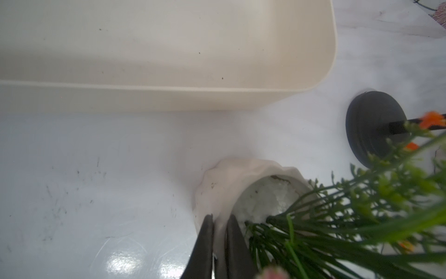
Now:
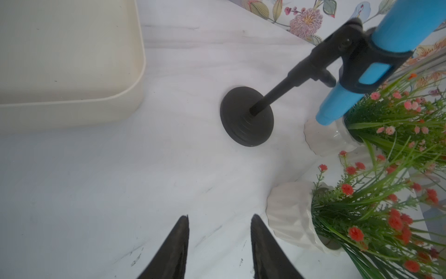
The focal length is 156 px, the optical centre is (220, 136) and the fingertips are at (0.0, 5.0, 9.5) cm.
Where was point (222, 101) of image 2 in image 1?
[351, 104]
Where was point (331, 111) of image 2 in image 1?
out of view
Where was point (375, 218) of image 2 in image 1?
out of view
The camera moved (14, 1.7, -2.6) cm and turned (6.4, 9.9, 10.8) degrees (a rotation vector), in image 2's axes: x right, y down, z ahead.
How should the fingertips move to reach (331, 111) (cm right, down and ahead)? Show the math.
In image 1: out of view, so can't triangulate
Depth by eye: about 20.6 cm
Right of the camera: about 14.6 cm
Down from the camera: about -3.1 cm
From the fingertips = (right, down, depth) - fingertips = (14.6, -3.1, 20.6) - (0.0, 5.0, 9.5) = (14.6, -8.1, 11.1) cm
Would the fingertips close on that exact spot? no
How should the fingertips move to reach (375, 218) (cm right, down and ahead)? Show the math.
In image 1: out of view, so can't triangulate
Depth by eye: about 15.3 cm
Right of the camera: about 15.2 cm
Down from the camera: about 7.6 cm
From the fingertips = (right, down, depth) - fingertips = (15.2, 7.6, 15.3) - (0.0, 5.0, 9.5) = (15.2, 2.6, 5.8) cm
Would the fingertips close on that exact spot? no
